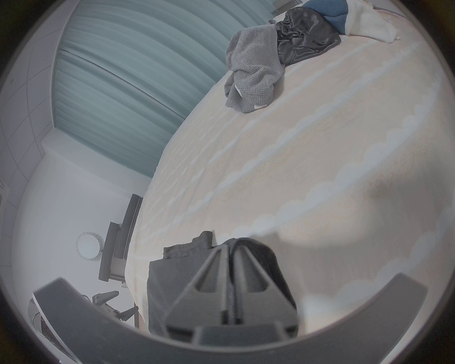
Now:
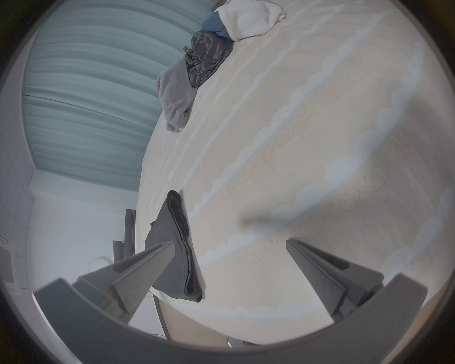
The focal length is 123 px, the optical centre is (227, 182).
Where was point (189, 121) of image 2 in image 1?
[283, 98]
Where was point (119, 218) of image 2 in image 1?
[123, 200]
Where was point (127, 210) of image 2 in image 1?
[134, 195]
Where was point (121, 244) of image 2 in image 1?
[117, 228]
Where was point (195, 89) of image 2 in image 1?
[282, 66]
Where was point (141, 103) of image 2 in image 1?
[178, 89]
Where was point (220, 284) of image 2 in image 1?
out of view
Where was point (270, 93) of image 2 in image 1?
out of view
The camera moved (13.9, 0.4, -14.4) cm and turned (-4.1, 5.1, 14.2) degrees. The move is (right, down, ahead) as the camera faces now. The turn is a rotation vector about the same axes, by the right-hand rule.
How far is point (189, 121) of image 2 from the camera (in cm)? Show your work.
In image 1: (283, 98)
Lens distortion: too large to triangulate
Depth by eye ≈ 29.9 cm
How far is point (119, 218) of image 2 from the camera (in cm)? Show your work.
In image 1: (123, 200)
Lens distortion: too large to triangulate
Depth by eye ≈ 206.6 cm
